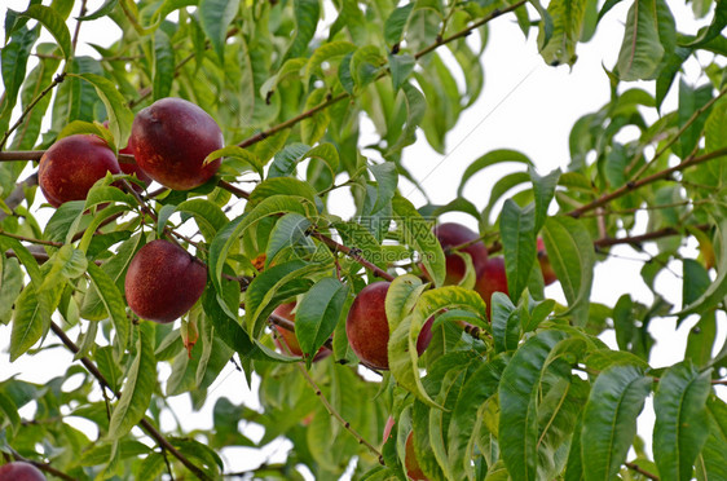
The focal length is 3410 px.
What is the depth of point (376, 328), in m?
2.276
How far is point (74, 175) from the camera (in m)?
2.324
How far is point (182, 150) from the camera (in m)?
2.307
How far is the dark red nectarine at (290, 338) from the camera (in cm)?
255.5
